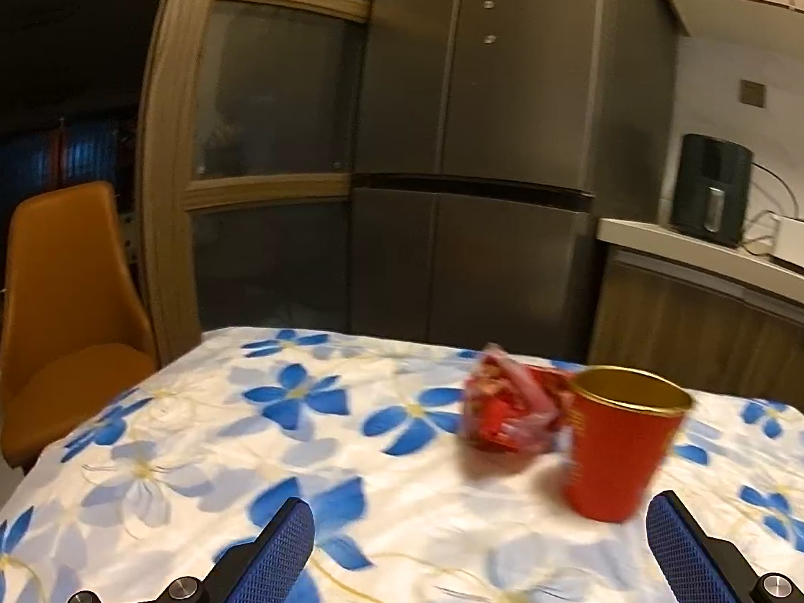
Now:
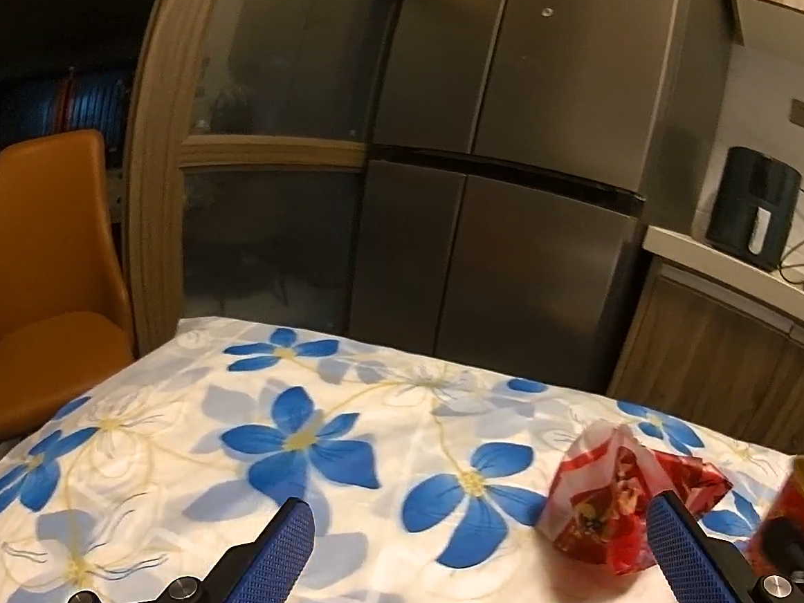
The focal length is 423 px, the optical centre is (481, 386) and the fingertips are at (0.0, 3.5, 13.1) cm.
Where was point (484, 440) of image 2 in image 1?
[426, 386]
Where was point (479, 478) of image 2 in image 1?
[420, 407]
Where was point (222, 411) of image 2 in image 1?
[242, 380]
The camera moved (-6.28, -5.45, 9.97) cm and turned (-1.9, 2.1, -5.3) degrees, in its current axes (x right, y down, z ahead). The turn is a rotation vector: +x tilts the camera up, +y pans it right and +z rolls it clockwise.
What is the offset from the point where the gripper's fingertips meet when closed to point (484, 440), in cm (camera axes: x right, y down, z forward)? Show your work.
Same point in image 1: (426, 386)
Lens distortion: small
With the camera's turn undone = (426, 386) rotated by (1.9, -2.1, 5.3) degrees = (411, 366)
Shift in y = 366 - 440 = -74 px
Pixels from centre = 366 - 386 = -20 px
Depth = (focal length * move down - pixels from centre * move ahead) / shift = (423 * (-5.45) - (-20) * 9.97) / (-74) = (-2305.35 - (-199.4)) / (-74) = -2105.95 / (-74) = 28.5 cm
Right of the camera = (x - centre x) * depth / focal length = (484 - 481) * 28.5 / 423 = 0.2 cm
Down from the camera = (y - centre y) * depth / focal length = (440 - 386) * 28.5 / 423 = 3.6 cm
From the fingertips = (right, down, depth) - fingertips = (0.2, 3.6, 28.5) - (0.0, 3.5, 13.1) = (0.2, 0.1, 15.4) cm
If I closed now, would that point be between the fingertips? no
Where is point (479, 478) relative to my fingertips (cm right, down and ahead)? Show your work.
Same point in image 1: (420, 407)
Lens distortion: small
With the camera's turn undone = (420, 407) rotated by (1.9, -2.1, 5.3) degrees = (403, 387)
Shift in y = 387 - 478 = -91 px
Pixels from centre = 387 - 386 = 1 px
Depth = (focal length * move down - pixels from centre * move ahead) / shift = (423 * (-5.45) - 1 * 9.97) / (-91) = (-2305.35 - 9.97) / (-91) = -2315.32 / (-91) = 25.4 cm
Right of the camera = (x - centre x) * depth / focal length = (479 - 481) * 25.4 / 423 = -0.1 cm
Down from the camera = (y - centre y) * depth / focal length = (478 - 386) * 25.4 / 423 = 5.5 cm
From the fingertips = (right, down, depth) - fingertips = (-0.1, 5.5, 25.4) - (0.0, 3.5, 13.1) = (-0.1, 2.0, 12.3) cm
If I closed now, would that point be between the fingertips? no
